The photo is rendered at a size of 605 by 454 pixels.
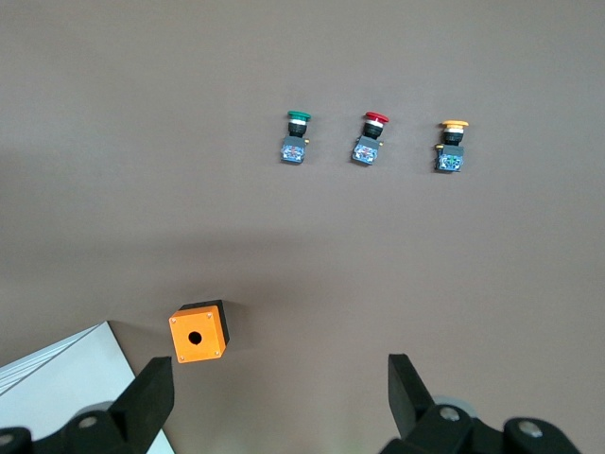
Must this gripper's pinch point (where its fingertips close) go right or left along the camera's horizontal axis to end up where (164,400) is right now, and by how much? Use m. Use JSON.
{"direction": "left", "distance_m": 0.044}

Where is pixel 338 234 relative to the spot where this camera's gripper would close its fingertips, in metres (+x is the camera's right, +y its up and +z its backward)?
(0.068, 0.050, -0.451)

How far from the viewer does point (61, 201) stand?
61.8cm

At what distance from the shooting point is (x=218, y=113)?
1.945 ft

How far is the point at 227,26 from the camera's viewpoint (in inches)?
22.58

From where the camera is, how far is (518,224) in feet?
1.985

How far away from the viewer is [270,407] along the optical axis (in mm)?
661

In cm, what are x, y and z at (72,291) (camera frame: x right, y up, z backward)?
(-41.0, -11.2, -64.0)

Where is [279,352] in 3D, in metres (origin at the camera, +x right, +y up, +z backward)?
(-0.045, -0.219, -0.646)

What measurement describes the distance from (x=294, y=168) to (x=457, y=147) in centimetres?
25.8

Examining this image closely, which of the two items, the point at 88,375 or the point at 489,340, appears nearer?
the point at 88,375

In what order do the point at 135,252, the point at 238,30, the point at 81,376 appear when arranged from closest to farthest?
the point at 81,376
the point at 238,30
the point at 135,252

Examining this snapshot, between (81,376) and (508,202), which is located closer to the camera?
(81,376)

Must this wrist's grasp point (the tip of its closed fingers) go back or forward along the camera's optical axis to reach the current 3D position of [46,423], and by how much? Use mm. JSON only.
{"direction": "forward", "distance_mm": 282}

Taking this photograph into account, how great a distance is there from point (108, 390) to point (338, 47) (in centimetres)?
65.2

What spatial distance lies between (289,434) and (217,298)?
0.943 feet

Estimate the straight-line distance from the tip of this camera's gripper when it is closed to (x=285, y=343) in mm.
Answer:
501

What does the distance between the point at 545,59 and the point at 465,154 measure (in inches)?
7.40

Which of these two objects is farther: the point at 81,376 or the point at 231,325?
the point at 231,325

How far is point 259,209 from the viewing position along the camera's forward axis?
612 mm

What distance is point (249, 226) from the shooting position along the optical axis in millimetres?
617

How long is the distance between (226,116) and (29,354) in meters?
0.556

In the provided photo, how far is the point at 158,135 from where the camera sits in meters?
0.600

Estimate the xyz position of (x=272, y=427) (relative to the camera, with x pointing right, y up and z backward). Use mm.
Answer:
(-59, -366, -667)

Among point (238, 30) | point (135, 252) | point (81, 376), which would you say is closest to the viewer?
point (81, 376)

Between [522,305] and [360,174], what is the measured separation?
1.180ft

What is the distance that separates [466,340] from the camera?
635 mm
